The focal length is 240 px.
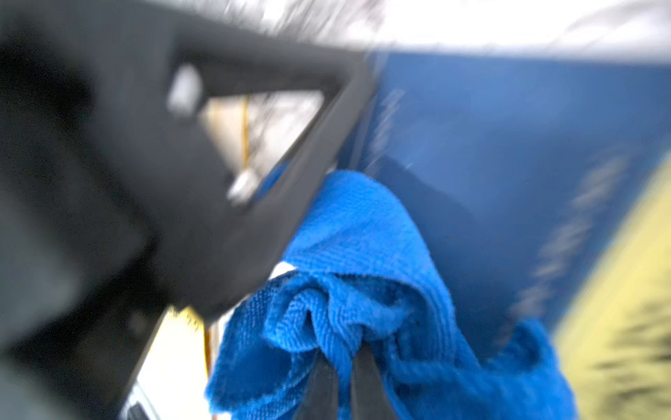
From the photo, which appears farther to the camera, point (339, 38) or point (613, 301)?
point (339, 38)

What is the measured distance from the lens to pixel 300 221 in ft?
0.211

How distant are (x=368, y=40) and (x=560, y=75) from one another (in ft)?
0.208

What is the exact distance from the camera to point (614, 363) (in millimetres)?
64

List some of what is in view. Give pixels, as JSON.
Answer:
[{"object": "bunched blue microfibre cloth", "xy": [363, 236]}]

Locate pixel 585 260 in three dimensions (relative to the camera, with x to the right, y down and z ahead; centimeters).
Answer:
(7.0, 1.3, 6.5)

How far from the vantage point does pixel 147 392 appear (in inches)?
10.59

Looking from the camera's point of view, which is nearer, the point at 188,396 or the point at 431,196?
the point at 431,196

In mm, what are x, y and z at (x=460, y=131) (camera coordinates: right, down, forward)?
(42, -25, 79)

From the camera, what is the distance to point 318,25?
0.106 metres

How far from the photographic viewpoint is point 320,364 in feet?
0.240

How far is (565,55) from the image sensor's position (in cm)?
6.4

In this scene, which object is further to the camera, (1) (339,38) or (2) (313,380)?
(1) (339,38)

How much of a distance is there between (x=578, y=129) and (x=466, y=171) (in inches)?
1.12

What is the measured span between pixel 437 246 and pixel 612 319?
0.047 m

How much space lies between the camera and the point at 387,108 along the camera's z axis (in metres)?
0.092

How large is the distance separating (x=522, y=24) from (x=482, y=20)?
1.1 cm

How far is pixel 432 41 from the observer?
0.081 meters
